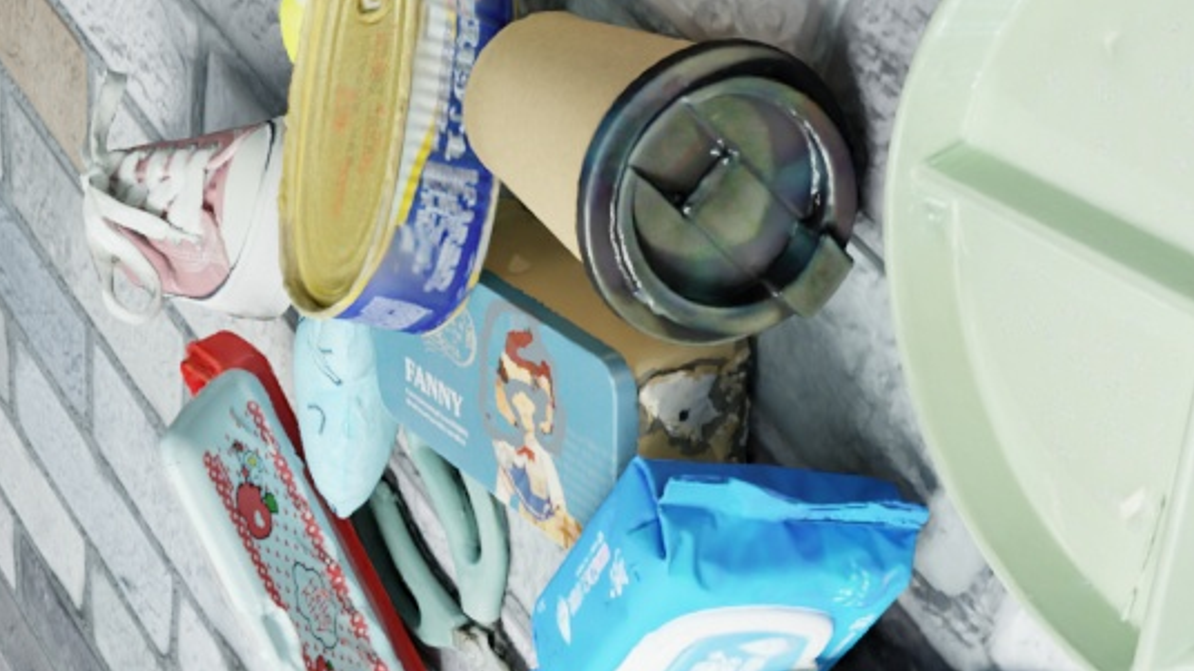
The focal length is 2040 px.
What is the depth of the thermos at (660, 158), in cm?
64.5
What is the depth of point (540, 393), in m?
0.725
